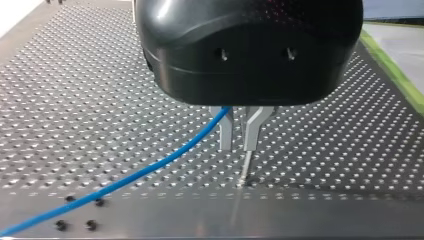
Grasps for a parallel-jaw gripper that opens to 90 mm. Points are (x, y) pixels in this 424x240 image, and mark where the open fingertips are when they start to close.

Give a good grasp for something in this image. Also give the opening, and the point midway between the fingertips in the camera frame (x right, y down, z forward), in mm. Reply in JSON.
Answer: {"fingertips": [[125, 172], [139, 190]], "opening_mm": 33, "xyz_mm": [-98, 61, 359]}

